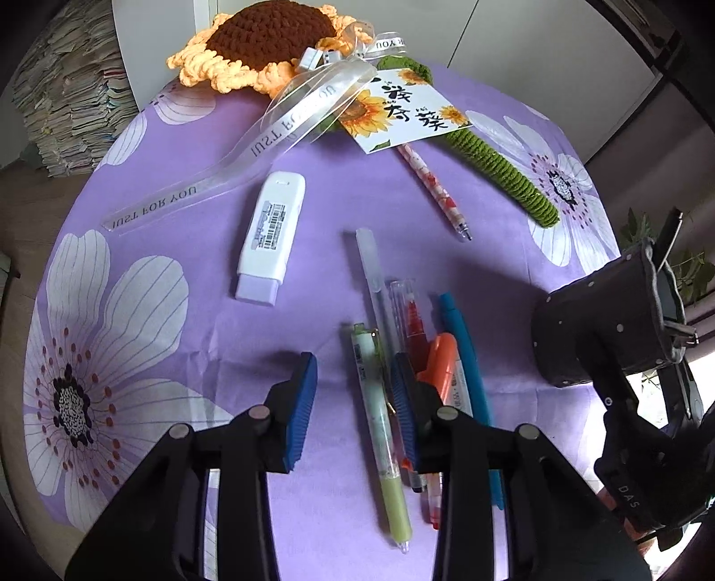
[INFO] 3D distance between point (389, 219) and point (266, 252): 7.9 centimeters
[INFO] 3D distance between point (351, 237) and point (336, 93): 9.6 centimeters
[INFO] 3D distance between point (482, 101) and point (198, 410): 42.4 centimeters
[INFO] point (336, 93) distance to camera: 13.9 centimeters
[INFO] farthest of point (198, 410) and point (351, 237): point (351, 237)
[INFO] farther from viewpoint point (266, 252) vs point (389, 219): point (389, 219)
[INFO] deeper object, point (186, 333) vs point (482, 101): point (482, 101)
